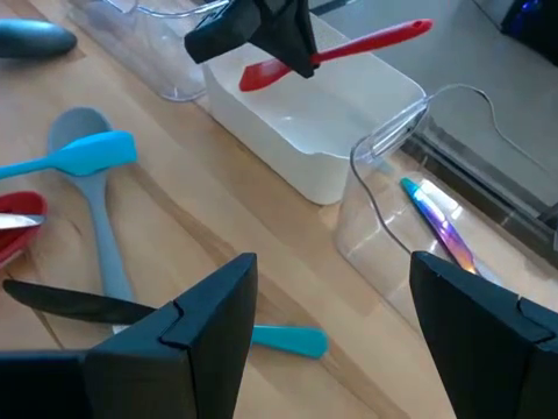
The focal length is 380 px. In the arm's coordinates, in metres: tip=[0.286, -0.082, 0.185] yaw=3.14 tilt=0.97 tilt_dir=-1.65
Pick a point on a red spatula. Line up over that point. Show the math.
Red spatula: pixel (336, 50)
Spot straight below the gripper: (290, 389)
Error right in the picture ~ 0.026 m
Error up in the picture ~ 0.251 m
Picture right, in the arm's axes = (cos(yaw), sin(yaw)) = (cos(3.14), sin(3.14)) = (-1.000, 0.002)
Picture up, in the arm's axes = (-sin(yaw), cos(yaw)) = (-0.002, -1.000)
Move = error right * picture right + error up * picture up = 0.026 * (-1.000, 0.002) + 0.251 * (-0.002, -1.000) = (-0.027, -0.251) m
Target = tip + move = (0.286, -0.082) + (-0.027, -0.251) = (0.259, -0.333) m
Distance to move = sqrt((-0.027)**2 + (-0.251)**2) = 0.252 m
Lined up to begin with (within 0.02 m)? 0.252 >= 0.02, so no
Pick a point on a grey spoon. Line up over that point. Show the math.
Grey spoon: pixel (99, 250)
Spot straight below the gripper: (290, 389)
Error right in the picture ~ -0.152 m
Error up in the picture ~ 0.092 m
Picture right, in the arm's axes = (cos(yaw), sin(yaw)) = (cos(3.14), sin(3.14)) = (-1.000, 0.002)
Picture up, in the arm's axes = (-sin(yaw), cos(yaw)) = (-0.002, -1.000)
Move = error right * picture right + error up * picture up = -0.152 * (-1.000, 0.002) + 0.092 * (-0.002, -1.000) = (0.152, -0.092) m
Target = tip + move = (0.286, -0.082) + (0.152, -0.092) = (0.438, -0.174) m
Distance to move = sqrt(0.152**2 + (-0.092)**2) = 0.178 m
Lined up to begin with (within 0.02 m)? 0.178 >= 0.02, so no
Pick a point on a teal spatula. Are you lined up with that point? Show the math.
Teal spatula: pixel (47, 163)
Spot straight below the gripper: (290, 389)
Error right in the picture ~ -0.210 m
Error up in the picture ~ 0.162 m
Picture right, in the arm's axes = (cos(yaw), sin(yaw)) = (cos(3.14), sin(3.14)) = (-1.000, 0.002)
Picture up, in the arm's axes = (-sin(yaw), cos(yaw)) = (-0.002, -1.000)
Move = error right * picture right + error up * picture up = -0.210 * (-1.000, 0.002) + 0.162 * (-0.002, -1.000) = (0.210, -0.162) m
Target = tip + move = (0.286, -0.082) + (0.210, -0.162) = (0.496, -0.244) m
Distance to move = sqrt(0.210**2 + (-0.162)**2) = 0.265 m
Lined up (within 0.02 m)? 0.265 >= 0.02, so no
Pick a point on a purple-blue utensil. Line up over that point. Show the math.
Purple-blue utensil: pixel (440, 215)
Spot straight below the gripper: (290, 389)
Error right in the picture ~ 0.145 m
Error up in the picture ~ 0.159 m
Picture right, in the arm's axes = (cos(yaw), sin(yaw)) = (cos(3.14), sin(3.14)) = (-1.000, 0.002)
Picture up, in the arm's axes = (-sin(yaw), cos(yaw)) = (-0.002, -1.000)
Move = error right * picture right + error up * picture up = 0.145 * (-1.000, 0.002) + 0.159 * (-0.002, -1.000) = (-0.145, -0.159) m
Target = tip + move = (0.286, -0.082) + (-0.145, -0.159) = (0.141, -0.241) m
Distance to move = sqrt((-0.145)**2 + (-0.159)**2) = 0.215 m
Lined up to begin with (within 0.02 m)? 0.215 >= 0.02, so no
